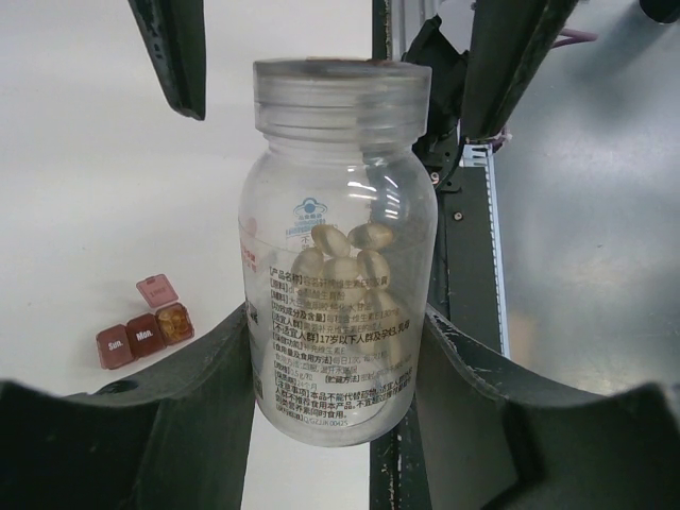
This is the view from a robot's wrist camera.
The point at (451, 132) farther than the point at (153, 321) by (inches)?
3.7
How distant is the point at (451, 132) from the point at (153, 321) (inches)?
15.7
Give me the range from the camera to the point at (95, 226). [inches]
17.7
Q: distance between the point at (95, 226) and the point at (522, 157) (inches)?
20.5
